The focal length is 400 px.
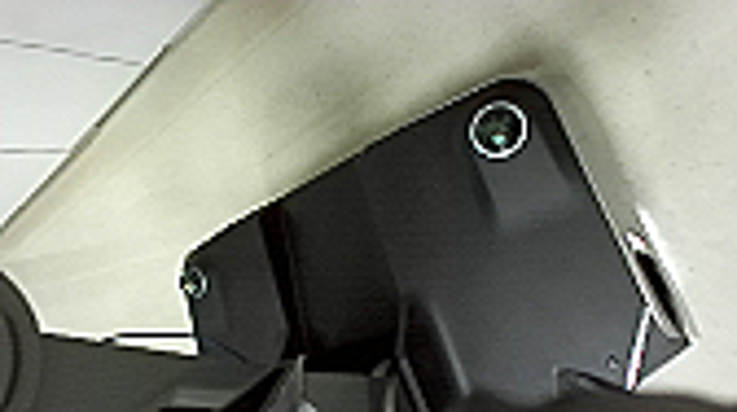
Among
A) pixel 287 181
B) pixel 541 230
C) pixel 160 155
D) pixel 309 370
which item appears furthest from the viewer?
pixel 160 155

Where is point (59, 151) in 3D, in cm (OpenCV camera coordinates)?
(-93.8, -16.7, 120.4)

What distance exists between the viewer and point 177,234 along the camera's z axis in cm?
113.8

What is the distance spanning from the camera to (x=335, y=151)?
82.8 cm

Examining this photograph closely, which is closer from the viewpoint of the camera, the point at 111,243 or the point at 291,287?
the point at 291,287

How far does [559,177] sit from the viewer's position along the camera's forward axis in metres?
0.36

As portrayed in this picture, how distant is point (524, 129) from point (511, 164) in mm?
35

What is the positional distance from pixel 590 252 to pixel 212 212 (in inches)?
36.17

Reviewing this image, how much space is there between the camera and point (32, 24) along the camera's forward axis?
76.2 centimetres

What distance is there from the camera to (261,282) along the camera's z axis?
1.899ft

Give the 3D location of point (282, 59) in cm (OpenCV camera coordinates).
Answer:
(-18.4, -32.1, 86.3)

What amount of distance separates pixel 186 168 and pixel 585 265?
100.5 cm

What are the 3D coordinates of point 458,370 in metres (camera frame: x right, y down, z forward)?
(0.095, 0.173, 0.416)

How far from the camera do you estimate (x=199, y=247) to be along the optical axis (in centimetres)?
65.8

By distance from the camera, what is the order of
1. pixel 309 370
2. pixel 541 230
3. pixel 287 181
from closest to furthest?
1. pixel 541 230
2. pixel 309 370
3. pixel 287 181

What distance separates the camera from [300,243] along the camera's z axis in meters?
0.60

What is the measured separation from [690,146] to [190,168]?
3.454ft

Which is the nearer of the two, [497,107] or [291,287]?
[497,107]

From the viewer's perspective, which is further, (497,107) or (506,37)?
(506,37)

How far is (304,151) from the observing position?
866mm

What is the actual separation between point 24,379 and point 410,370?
305mm

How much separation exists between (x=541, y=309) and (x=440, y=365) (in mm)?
124

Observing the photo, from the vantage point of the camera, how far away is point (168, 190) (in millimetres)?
1130
